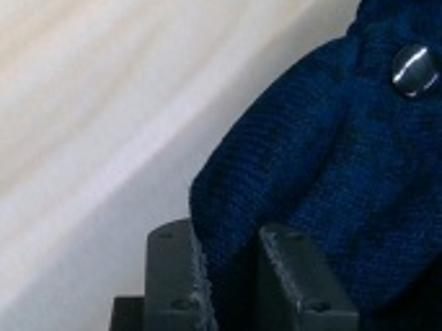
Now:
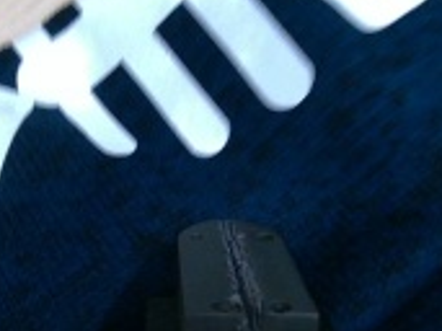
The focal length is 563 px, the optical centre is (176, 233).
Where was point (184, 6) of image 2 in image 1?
moved
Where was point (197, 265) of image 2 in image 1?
on the gripper
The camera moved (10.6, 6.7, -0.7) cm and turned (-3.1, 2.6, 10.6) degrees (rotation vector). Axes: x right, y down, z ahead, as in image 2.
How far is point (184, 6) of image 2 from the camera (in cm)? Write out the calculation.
In image 1: it moved, so can't triangulate
Depth by eye ≈ 14.1 cm
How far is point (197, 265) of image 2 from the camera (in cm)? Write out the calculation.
In image 1: it moves with the camera, so can't triangulate
Depth by eye ≈ 9.3 cm
